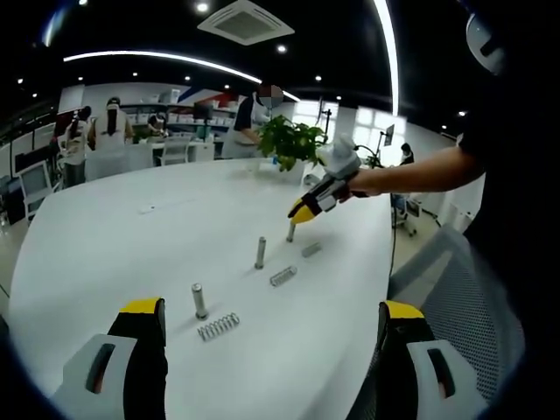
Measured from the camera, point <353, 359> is 0.162 metres away.
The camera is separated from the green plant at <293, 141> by 0.804 metres.
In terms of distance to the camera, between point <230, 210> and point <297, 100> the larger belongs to point <297, 100>.
